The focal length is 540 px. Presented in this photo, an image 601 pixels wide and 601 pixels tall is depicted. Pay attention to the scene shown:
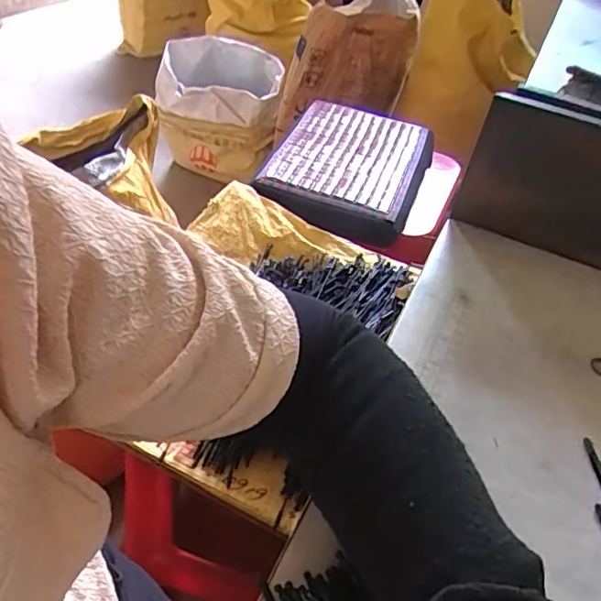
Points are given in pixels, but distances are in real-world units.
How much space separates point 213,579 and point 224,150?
1128 mm

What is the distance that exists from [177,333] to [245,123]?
1.33 m

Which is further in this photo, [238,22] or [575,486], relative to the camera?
[238,22]

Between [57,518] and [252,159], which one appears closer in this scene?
[57,518]

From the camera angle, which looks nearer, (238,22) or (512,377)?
(512,377)

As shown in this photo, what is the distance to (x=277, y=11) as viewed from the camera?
1431 mm

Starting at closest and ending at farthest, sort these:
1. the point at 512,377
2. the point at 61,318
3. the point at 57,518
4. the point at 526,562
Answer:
the point at 61,318
the point at 526,562
the point at 57,518
the point at 512,377

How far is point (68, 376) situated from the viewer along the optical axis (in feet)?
0.60

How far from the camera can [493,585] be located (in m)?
0.18

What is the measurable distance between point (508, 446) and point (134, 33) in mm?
2116

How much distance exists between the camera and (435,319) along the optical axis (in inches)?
16.00

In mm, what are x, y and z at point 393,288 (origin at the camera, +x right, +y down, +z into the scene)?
(114, -15, 659)

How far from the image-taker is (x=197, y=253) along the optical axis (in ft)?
0.75

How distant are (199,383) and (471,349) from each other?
238 millimetres

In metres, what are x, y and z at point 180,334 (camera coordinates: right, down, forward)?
(-0.047, 0.013, 0.210)

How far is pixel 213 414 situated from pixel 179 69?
1.44 m

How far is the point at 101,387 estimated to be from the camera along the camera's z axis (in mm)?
195

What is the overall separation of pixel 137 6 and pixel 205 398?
6.590 feet

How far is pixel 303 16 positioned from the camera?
1447 mm

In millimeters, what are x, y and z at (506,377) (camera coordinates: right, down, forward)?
(145, 54, 378)

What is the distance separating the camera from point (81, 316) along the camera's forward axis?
0.18 m

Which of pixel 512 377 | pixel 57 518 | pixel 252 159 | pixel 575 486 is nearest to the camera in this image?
pixel 57 518

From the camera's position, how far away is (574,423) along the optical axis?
35.2cm
